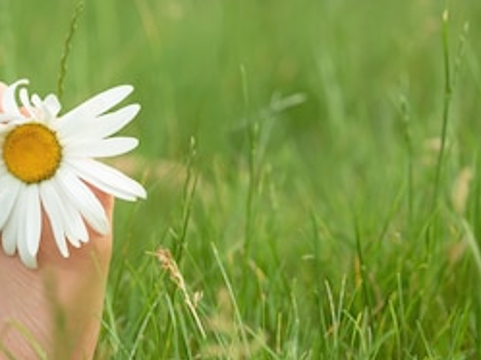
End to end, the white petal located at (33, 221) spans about 3.8 centimetres.
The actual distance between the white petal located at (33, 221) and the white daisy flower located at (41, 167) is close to 2.7 centimetres.
